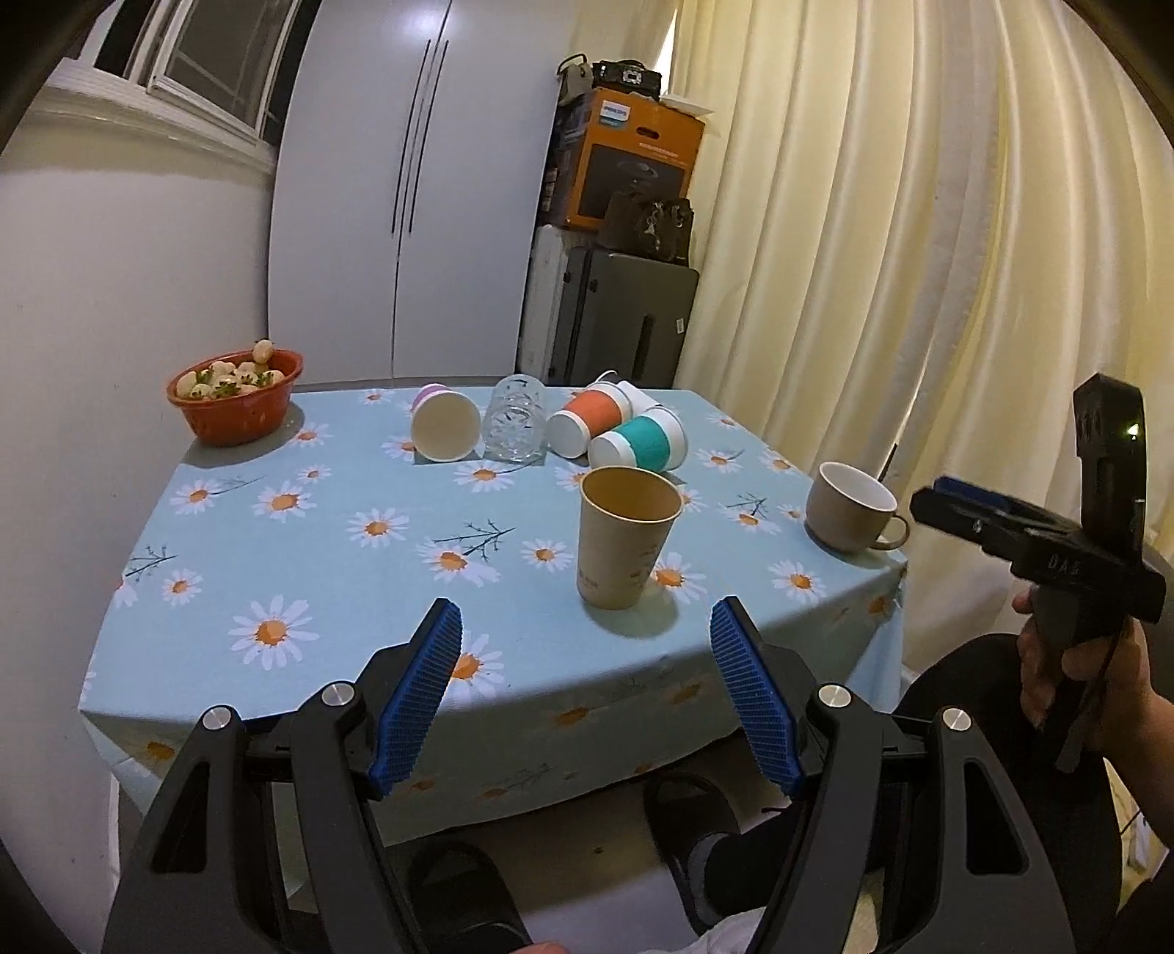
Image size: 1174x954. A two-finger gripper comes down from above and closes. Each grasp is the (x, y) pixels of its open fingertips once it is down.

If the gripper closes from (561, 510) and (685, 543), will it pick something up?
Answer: Yes

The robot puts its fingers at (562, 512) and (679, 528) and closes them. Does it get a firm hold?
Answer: Yes

